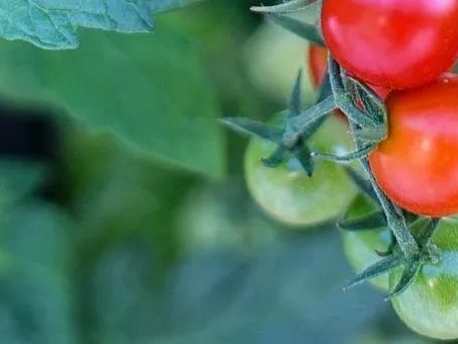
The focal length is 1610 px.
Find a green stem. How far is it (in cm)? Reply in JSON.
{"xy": [393, 217], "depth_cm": 27.9}
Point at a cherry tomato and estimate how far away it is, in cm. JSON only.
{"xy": [399, 11], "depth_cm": 27.5}
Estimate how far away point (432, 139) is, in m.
0.274
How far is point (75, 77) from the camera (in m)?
0.377
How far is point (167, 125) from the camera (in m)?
0.373
